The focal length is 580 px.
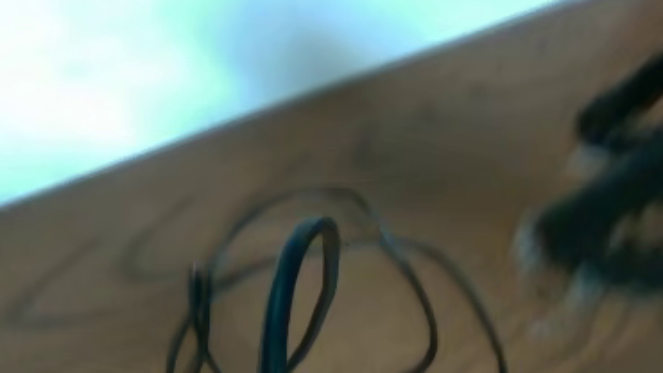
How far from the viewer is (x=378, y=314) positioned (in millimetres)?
461

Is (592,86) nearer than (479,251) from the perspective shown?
No

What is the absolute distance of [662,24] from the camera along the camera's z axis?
788 mm

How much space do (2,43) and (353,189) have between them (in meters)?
0.31

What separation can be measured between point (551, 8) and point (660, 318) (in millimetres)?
425

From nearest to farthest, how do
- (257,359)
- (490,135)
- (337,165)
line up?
1. (257,359)
2. (337,165)
3. (490,135)

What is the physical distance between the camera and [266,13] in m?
0.49

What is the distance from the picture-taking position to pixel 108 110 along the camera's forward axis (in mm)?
463

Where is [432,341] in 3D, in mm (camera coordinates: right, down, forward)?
(77, 120, 452)

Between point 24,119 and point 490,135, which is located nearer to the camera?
point 24,119

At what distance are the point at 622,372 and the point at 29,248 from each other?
478mm

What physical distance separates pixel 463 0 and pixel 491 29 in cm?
9.4

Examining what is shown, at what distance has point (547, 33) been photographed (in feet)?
2.42

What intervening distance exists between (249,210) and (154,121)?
0.12m

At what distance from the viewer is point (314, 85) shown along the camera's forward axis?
60.3cm

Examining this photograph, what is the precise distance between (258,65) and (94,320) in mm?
264

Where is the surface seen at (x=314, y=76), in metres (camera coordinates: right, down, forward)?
(-0.019, -0.109, 0.591)

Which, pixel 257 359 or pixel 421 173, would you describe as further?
pixel 421 173

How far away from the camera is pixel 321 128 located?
0.58 m

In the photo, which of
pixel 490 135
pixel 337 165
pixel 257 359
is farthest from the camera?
pixel 490 135

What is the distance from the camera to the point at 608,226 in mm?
127

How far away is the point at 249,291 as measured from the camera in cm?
45.4

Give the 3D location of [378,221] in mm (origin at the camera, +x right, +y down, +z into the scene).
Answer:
(40, 31, 519)
